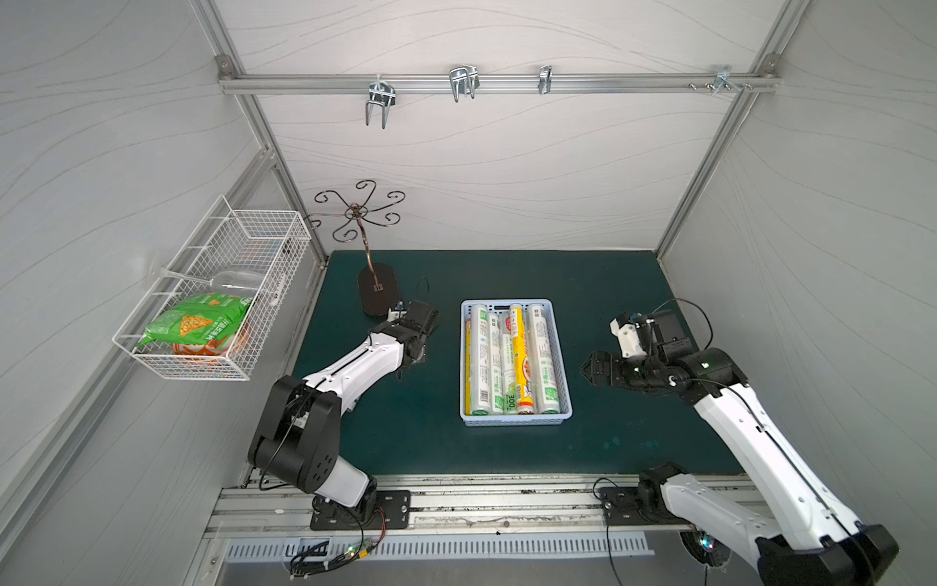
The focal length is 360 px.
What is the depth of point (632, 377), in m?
0.640
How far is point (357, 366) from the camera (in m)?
0.534
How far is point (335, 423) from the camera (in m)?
0.448
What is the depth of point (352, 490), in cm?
61.1
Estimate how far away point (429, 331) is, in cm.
75.4
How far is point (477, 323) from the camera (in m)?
0.959
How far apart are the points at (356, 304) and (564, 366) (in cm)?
63.4
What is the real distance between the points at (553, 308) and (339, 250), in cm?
74.6
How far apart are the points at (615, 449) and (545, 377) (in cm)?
23.0
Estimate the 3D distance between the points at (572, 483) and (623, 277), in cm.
65.3
